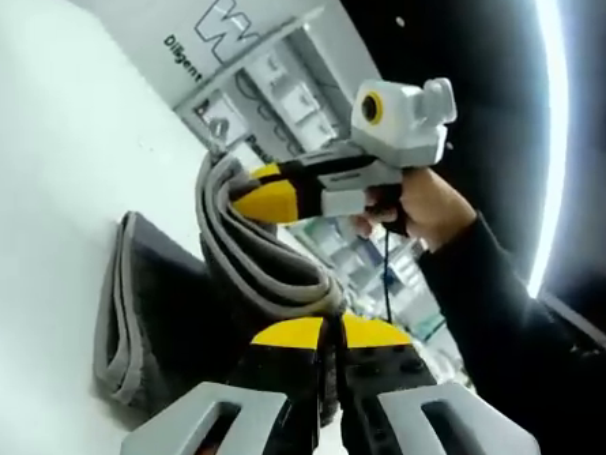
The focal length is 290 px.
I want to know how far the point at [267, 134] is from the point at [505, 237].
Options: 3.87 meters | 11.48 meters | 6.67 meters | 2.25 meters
3.87 meters
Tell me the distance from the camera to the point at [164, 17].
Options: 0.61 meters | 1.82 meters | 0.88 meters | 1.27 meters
1.82 meters
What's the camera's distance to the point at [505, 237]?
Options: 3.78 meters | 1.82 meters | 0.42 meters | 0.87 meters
3.78 meters
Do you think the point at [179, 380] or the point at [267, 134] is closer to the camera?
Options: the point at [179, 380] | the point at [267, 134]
the point at [179, 380]
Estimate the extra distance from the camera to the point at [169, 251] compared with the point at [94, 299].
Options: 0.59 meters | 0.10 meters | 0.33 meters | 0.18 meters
0.10 meters
